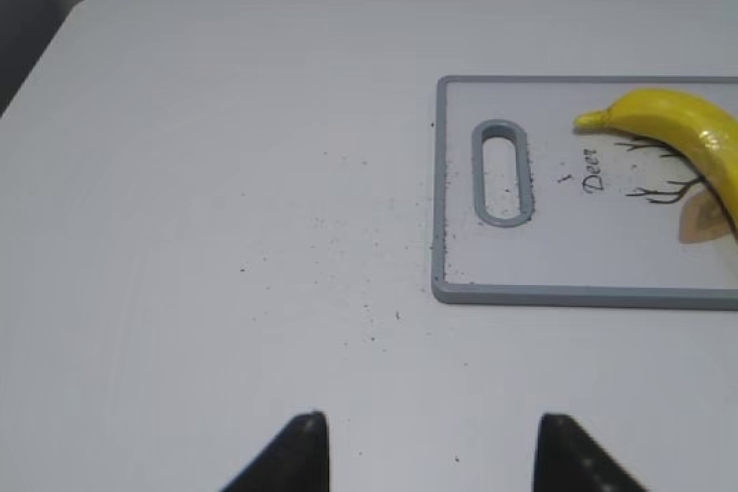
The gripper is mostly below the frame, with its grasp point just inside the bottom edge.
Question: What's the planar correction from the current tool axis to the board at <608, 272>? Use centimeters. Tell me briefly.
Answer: Move 11.1 centimeters to the right and 6.3 centimeters down.

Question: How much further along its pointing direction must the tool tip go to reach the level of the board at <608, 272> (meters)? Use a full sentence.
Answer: Projected onto the approach axis, the distance from the fingertips to the board at <608, 272> comes to 0.287 meters.

